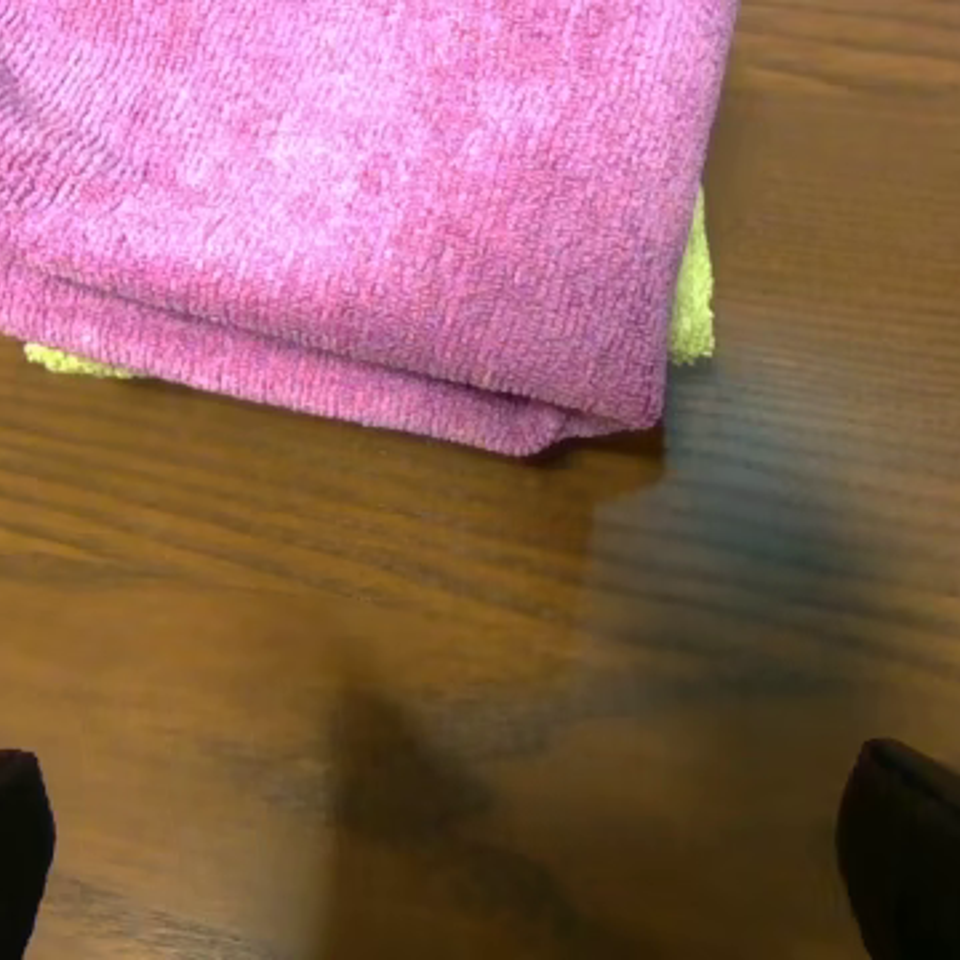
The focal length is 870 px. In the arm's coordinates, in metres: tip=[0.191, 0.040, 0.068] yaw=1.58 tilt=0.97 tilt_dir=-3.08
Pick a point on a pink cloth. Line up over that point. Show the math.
Pink cloth: pixel (318, 204)
Where the gripper would land: (448, 864)
Error right in the picture ~ -0.019 m
Error up in the picture ~ 0.098 m
Picture right, in the arm's axes = (cos(yaw), sin(yaw)) = (cos(1.58), sin(1.58)) = (-0.009, 1.000)
Picture up, in the arm's axes = (-sin(yaw), cos(yaw)) = (-1.000, -0.009)
Move = error right * picture right + error up * picture up = -0.019 * (-0.009, 1.000) + 0.098 * (-1.000, -0.009) = (-0.098, -0.020) m
Target = tip + move = (0.191, 0.040) + (-0.098, -0.020) = (0.093, 0.020) m
Distance to move = sqrt((-0.098)**2 + (-0.020)**2) = 0.100 m
Lined up already (within 0.02 m)? 0.100 >= 0.02, so no
